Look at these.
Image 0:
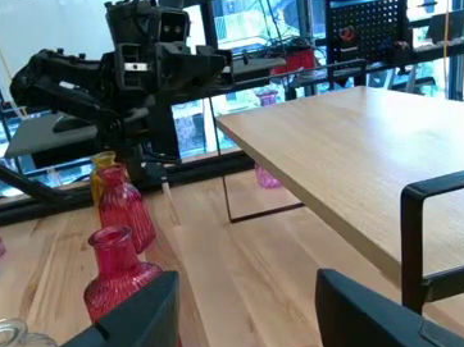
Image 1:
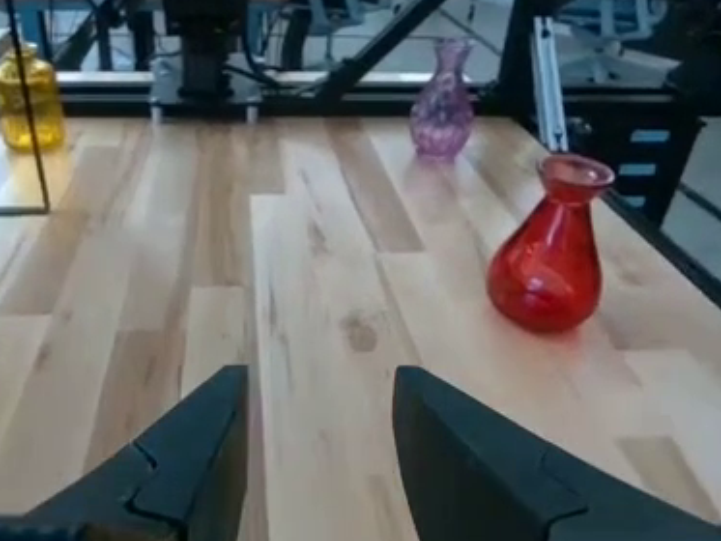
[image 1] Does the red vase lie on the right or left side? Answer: right
